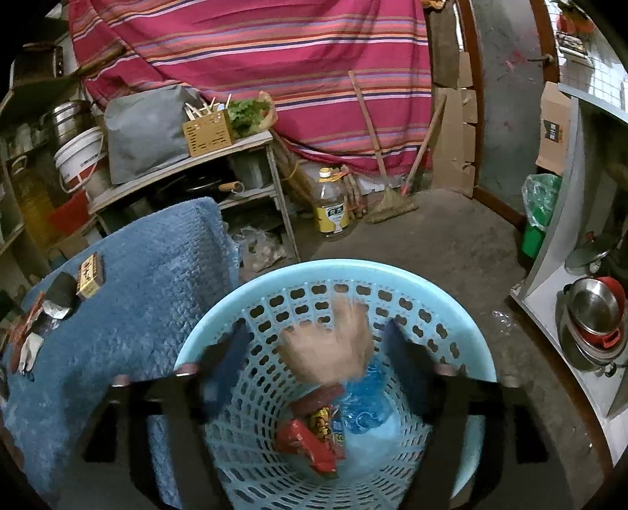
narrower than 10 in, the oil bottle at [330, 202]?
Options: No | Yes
Yes
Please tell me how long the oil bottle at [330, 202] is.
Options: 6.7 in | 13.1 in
13.1 in
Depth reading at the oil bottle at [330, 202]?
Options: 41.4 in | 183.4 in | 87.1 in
41.4 in
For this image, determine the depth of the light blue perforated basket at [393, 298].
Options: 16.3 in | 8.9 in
8.9 in
